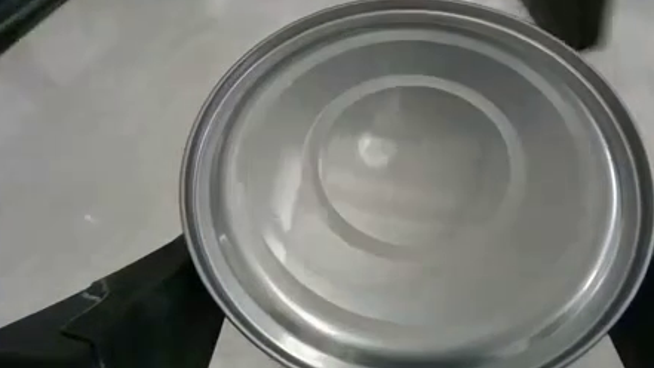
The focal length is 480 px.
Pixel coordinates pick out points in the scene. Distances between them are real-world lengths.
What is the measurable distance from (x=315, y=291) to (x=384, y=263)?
0.013 m

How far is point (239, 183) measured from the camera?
9.2 cm

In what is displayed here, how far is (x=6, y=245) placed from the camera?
20.4cm

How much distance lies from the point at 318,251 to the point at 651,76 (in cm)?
22.9

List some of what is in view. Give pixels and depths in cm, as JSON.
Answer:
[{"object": "silver-lidded tin", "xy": [413, 196], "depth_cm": 9.0}]

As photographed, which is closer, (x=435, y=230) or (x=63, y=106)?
(x=435, y=230)

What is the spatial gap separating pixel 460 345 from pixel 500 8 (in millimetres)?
267

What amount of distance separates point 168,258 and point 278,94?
1.44 inches

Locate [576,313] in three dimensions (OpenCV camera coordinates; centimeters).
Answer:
(4.0, 2.1, 7.5)

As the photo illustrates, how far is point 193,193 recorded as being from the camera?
9.0cm

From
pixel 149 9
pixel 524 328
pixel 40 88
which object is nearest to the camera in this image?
pixel 524 328

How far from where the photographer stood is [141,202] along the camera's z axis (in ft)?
0.693

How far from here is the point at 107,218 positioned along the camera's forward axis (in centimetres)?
20.7

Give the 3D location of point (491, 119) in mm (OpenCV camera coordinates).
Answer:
(32, -13, 92)

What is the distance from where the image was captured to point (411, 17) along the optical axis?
9.5 centimetres

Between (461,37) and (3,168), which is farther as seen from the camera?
(3,168)

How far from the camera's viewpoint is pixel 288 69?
97 mm

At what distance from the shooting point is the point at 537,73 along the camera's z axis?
89mm
